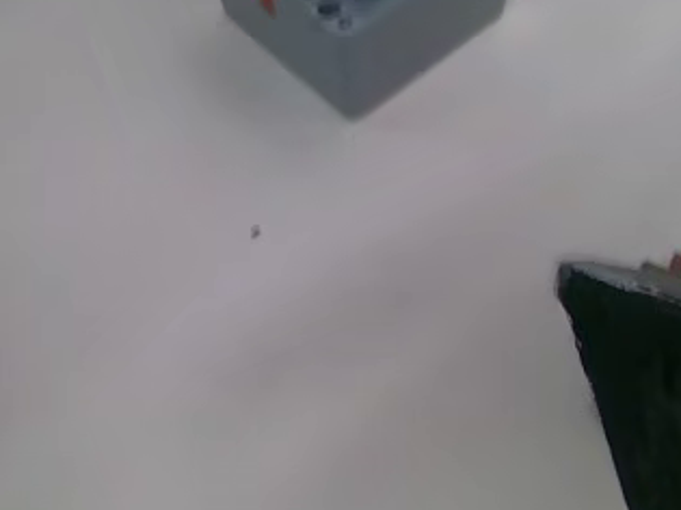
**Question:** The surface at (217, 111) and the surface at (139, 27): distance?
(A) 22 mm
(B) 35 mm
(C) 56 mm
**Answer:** (C)

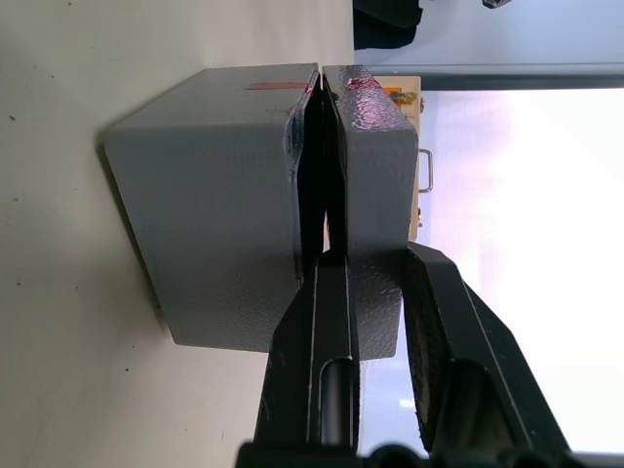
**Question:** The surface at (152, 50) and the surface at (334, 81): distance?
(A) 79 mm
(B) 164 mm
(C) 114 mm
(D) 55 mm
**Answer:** (D)

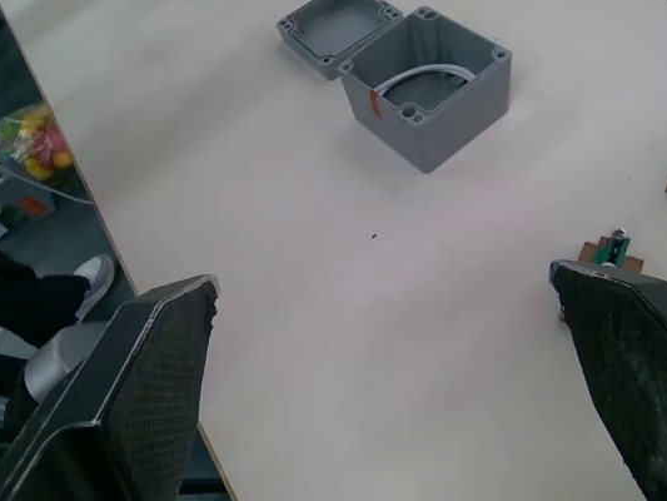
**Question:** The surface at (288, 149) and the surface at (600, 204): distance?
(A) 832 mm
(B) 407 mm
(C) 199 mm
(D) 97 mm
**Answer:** (C)

